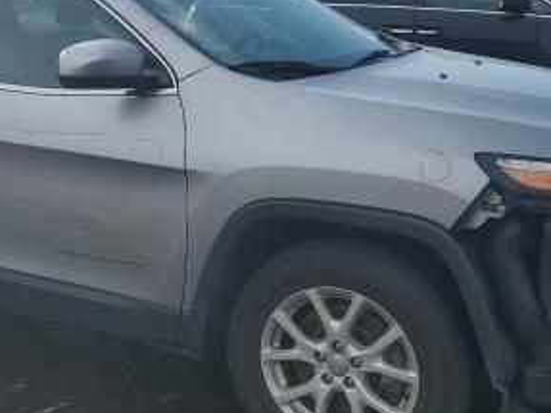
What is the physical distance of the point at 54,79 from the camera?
3993 mm

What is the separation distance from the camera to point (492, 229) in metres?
3.43

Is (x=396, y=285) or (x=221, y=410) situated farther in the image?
(x=221, y=410)

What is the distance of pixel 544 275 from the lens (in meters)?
3.43

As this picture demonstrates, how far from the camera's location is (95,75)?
366 centimetres

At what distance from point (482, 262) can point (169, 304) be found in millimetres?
1133

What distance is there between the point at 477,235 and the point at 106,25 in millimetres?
1579

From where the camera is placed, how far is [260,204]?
11.8 ft

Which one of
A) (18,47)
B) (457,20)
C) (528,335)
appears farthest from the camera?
(457,20)

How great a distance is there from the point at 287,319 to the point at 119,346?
1522 millimetres

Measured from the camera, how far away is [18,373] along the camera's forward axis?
183 inches

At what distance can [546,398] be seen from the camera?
3.48 metres

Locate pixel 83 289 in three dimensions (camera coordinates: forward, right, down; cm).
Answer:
(400, -74, 32)

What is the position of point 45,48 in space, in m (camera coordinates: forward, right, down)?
(4.04, -0.89, -0.61)

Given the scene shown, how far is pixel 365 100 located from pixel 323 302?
699mm

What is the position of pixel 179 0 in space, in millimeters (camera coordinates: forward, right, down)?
(4161, -379, -807)

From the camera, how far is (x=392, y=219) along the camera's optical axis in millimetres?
3445

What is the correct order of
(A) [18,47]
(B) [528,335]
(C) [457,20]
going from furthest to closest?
(C) [457,20]
(A) [18,47]
(B) [528,335]

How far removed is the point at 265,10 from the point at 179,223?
123 centimetres

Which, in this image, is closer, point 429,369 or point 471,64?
point 429,369

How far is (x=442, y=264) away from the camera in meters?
3.56

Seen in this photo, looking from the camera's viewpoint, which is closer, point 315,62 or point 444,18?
point 315,62

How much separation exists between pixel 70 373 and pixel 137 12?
66.5 inches
